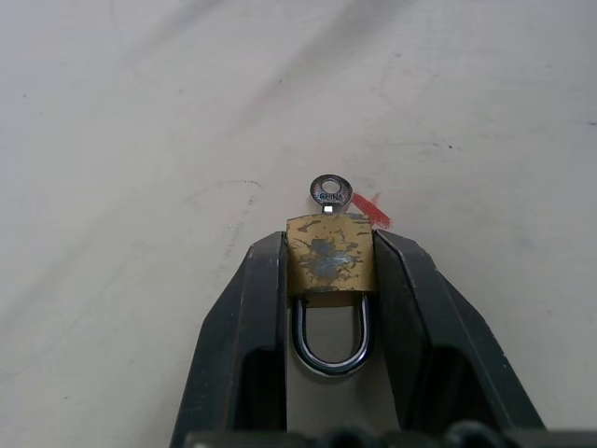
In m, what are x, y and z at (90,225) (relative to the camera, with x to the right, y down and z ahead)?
(-0.066, 0.000, 0.115)

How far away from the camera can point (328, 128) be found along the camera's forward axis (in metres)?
0.130

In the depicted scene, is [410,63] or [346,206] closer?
[346,206]

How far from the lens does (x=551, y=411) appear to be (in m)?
0.081

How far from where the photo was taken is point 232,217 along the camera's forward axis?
0.114m

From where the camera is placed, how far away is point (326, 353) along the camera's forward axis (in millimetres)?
90

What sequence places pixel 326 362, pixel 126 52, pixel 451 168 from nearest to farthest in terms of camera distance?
pixel 326 362
pixel 451 168
pixel 126 52

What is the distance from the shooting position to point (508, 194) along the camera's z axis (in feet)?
0.363

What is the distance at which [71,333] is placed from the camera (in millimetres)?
98

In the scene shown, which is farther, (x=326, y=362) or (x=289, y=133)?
(x=289, y=133)

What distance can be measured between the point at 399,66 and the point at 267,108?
5.5cm

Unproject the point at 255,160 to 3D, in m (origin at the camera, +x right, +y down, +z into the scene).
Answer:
(-0.014, -0.022, 0.124)

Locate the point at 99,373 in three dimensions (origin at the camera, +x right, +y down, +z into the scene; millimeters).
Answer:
(-50, 38, 92)

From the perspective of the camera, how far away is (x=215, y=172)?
0.403 feet

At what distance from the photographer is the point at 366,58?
0.480 ft

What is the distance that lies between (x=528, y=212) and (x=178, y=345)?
0.105 m

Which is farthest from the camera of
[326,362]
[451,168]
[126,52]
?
[126,52]

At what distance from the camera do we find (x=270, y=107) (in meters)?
0.137

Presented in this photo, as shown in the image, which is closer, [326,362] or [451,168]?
[326,362]

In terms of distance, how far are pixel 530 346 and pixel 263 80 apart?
0.125m

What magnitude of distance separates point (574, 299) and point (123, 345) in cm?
11.7

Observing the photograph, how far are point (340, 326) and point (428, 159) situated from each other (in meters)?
0.064

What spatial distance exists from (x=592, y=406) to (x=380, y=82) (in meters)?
0.117
